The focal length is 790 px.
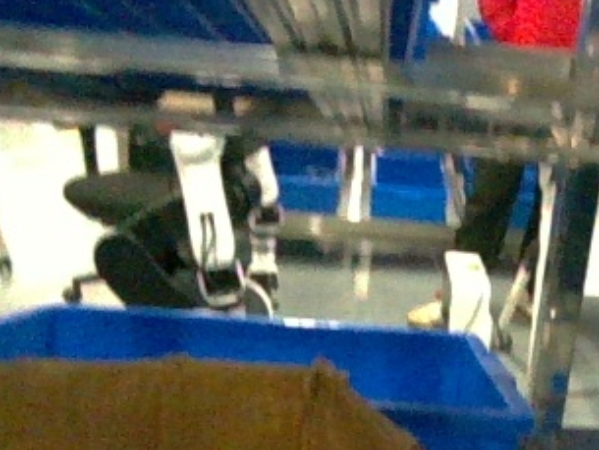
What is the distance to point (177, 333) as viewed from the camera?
0.856 meters

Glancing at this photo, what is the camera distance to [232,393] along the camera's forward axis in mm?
485

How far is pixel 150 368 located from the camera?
18.98 inches

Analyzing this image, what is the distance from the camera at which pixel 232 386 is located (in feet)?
1.594

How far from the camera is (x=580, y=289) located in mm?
782

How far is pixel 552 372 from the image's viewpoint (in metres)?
0.803

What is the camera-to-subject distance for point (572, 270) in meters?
0.778

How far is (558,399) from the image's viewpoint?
810mm

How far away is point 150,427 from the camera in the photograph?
47.7 cm
